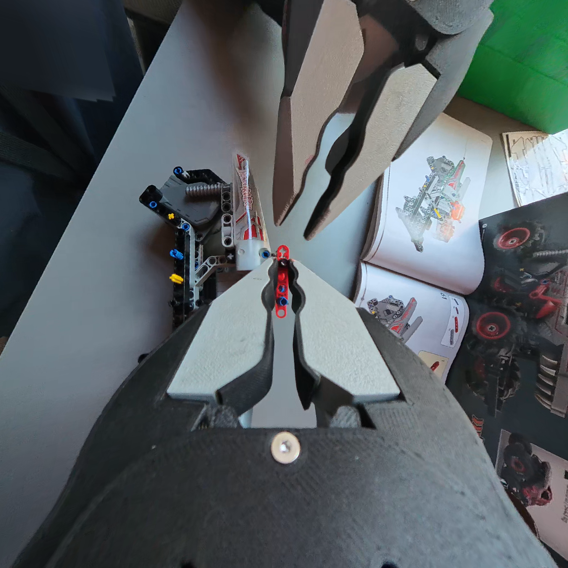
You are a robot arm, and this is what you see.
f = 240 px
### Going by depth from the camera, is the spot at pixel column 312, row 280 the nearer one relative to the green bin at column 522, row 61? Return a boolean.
true

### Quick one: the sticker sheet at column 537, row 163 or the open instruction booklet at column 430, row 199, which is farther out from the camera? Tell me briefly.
Farther: the sticker sheet

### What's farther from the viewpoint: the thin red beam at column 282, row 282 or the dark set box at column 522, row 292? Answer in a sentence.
The dark set box is the more distant one.

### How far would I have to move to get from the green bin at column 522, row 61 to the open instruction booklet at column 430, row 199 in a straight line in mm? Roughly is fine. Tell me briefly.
About 147 millimetres, straight-line.

